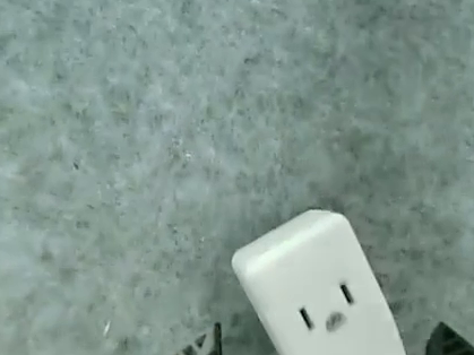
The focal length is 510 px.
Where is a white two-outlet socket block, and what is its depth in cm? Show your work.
Location: (307, 279)
Edges: (278, 350), (381, 294)
Span in pixels = sqrt((381 - 278)^2 + (350 - 294)^2) = 117 px
True span ≈ 3.0 cm
Depth = focal length * true span / span in pixels = 510 * 3.0 / 117 = 13.1 cm
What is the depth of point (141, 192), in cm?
14.0
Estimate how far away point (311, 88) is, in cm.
15.0
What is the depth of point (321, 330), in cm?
12.9
